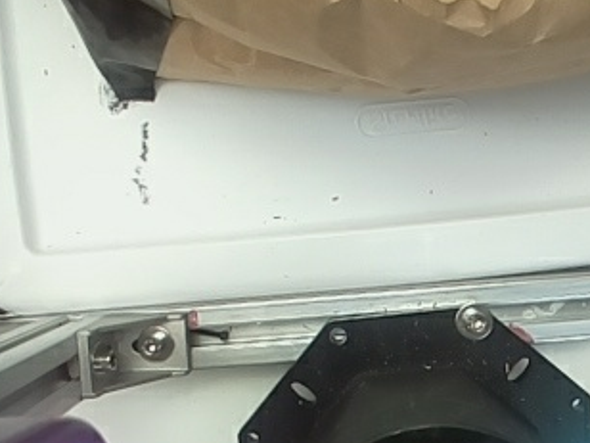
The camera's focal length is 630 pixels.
How far off is the surface at (204,436) from whoever took this picture (millimetres)? A rough figure will do. Spell it out.
Three hundred thirty millimetres
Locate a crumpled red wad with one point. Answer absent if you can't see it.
absent
Please compute the straight-line distance between the white plastic tray at (426,179) and the surface at (566,288). Measure in millimetres. A rough figure will do. Spell it out. Answer absent if you can't see it.
Eighty-four millimetres
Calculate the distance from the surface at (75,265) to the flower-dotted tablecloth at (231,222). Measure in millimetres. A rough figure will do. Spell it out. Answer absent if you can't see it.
absent
Does the surface at (263,376) sit beyond the 700 millimetres mark from the camera? Reply YES or NO.
NO
Please compute the straight-line distance between the surface at (263,344) and the aluminium rail at (274,340). Measure in millimetres. A rough figure will do. Spell it out. Answer absent if you can't see it.
Six millimetres
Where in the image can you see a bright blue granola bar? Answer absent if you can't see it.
absent
